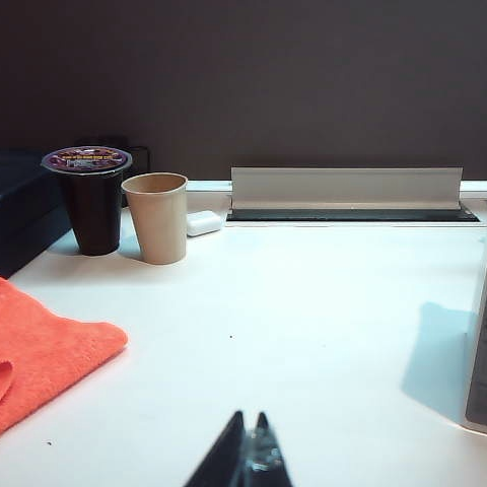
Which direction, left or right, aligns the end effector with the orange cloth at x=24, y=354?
Left.
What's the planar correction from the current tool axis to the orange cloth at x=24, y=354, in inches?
8.6 in left, 7.4 in down.
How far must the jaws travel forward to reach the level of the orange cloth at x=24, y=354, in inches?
9.0 in.
